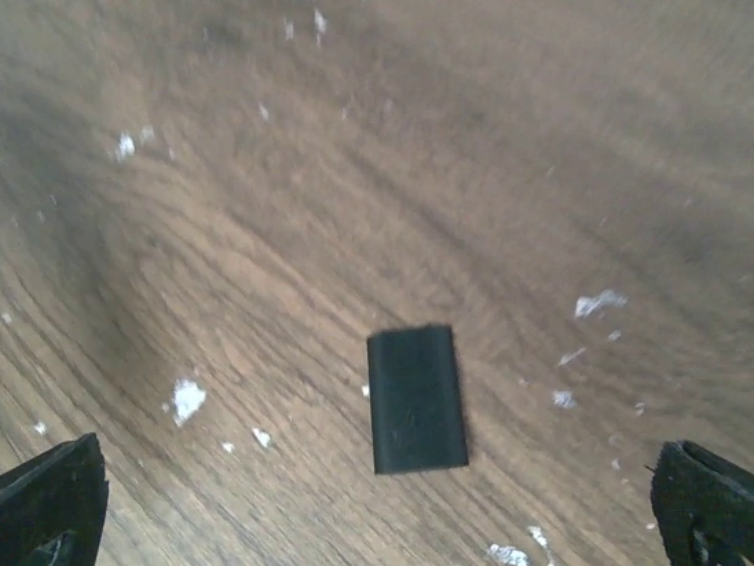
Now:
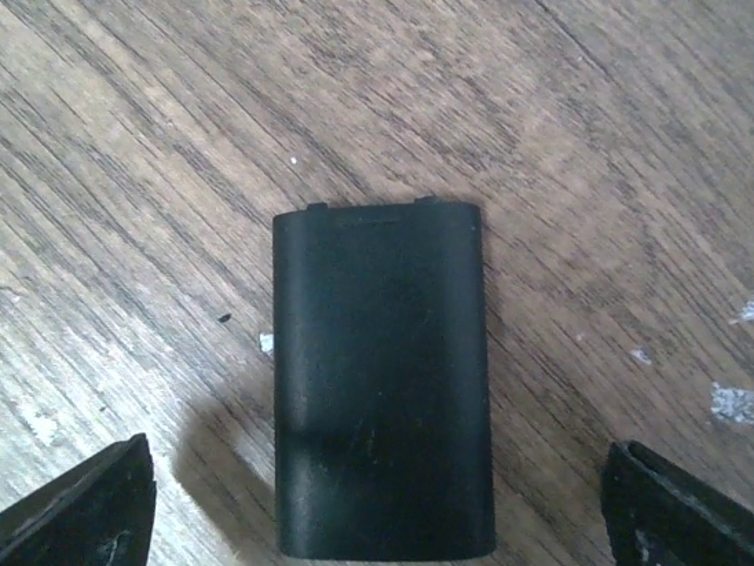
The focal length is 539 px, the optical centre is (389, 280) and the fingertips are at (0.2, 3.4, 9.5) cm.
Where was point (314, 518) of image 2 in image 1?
[390, 455]
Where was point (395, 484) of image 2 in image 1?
[423, 436]
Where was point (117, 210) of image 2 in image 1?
[298, 339]
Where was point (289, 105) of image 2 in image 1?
[371, 292]
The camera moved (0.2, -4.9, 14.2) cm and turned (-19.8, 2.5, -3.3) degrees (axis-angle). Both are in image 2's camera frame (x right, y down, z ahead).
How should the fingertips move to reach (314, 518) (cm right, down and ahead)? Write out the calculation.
Match in image 1: (390, 455)
Lens distortion: small
With the camera's turn undone = (390, 455) rotated by (19.8, -2.5, 3.3) degrees = (362, 262)
Shift in y = 262 - 518 = -256 px
Pixels from centre = 262 - 280 = -18 px
Depth = (focal length × move down - pixels from centre × move ahead) / shift = (539 × (-4.9) - (-18) × 14.2) / (-256) = (-2641.1 - (-255.6)) / (-256) = -2385.5 / (-256) = 9.3 cm
Right of the camera = (x - centre x) × depth / focal length = (314 - 389) × 9.3 / 539 = -1.3 cm
Down from the camera = (y - centre y) × depth / focal length = (518 - 280) × 9.3 / 539 = 4.1 cm
Offset = (right, down, depth) - fingertips = (-1.3, 4.1, 9.3) - (0.2, 3.4, 9.5) = (-1.5, 0.7, -0.2) cm
Between the fingers? yes
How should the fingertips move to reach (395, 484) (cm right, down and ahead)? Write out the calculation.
Match in image 1: (423, 436)
Lens distortion: small
With the camera's turn undone = (423, 436) rotated by (19.8, -2.5, 3.3) degrees = (395, 246)
Shift in y = 246 - 484 = -238 px
Pixels from centre = 246 - 280 = -34 px
Depth = (focal length × move down - pixels from centre × move ahead) / shift = (539 × (-4.9) - (-34) × 14.2) / (-238) = (-2641.1 - (-482.8)) / (-238) = -2158.3 / (-238) = 9.1 cm
Right of the camera = (x - centre x) × depth / focal length = (395 - 389) × 9.1 / 539 = 0.1 cm
Down from the camera = (y - centre y) × depth / focal length = (484 - 280) × 9.1 / 539 = 3.4 cm
Offset = (right, down, depth) - fingertips = (0.1, 3.4, 9.1) - (0.2, 3.4, 9.5) = (-0.1, 0.0, -0.4) cm
Between the fingers? yes
